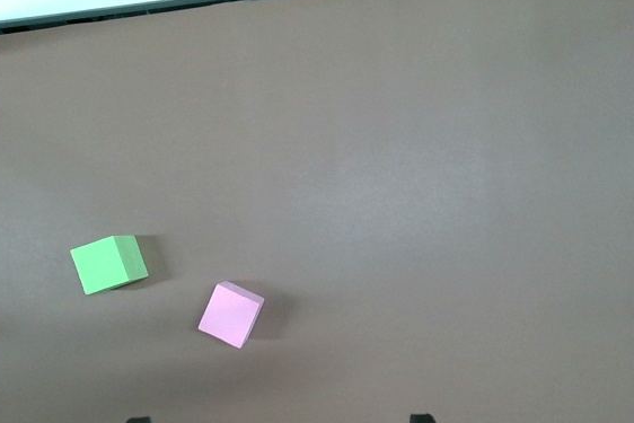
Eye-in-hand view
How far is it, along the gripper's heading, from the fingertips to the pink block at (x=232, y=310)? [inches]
Roughly 14.6 inches ahead of the tips.

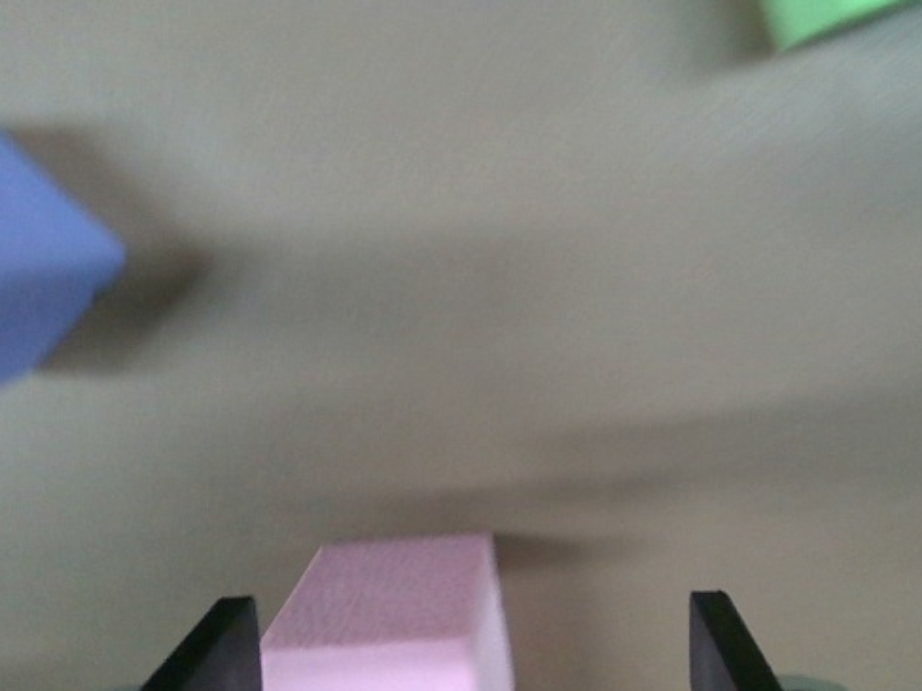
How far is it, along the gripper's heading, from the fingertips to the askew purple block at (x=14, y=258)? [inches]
Roughly 1.4 inches ahead of the tips.

